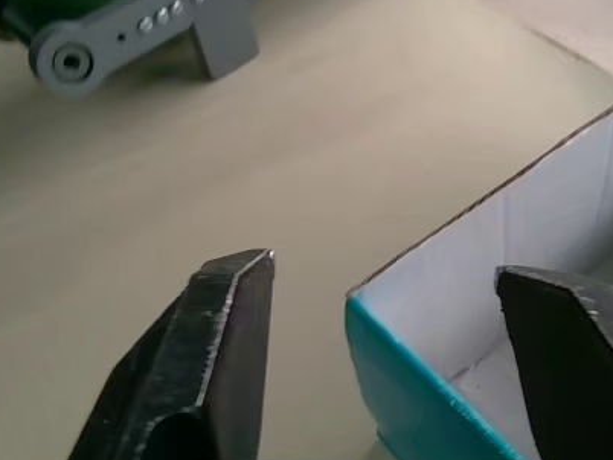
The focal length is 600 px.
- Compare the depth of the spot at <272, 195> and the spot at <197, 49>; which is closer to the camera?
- the spot at <272, 195>
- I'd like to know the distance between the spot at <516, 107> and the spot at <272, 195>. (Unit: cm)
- 14.9 centimetres
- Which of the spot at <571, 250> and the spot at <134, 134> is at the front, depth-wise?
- the spot at <571, 250>
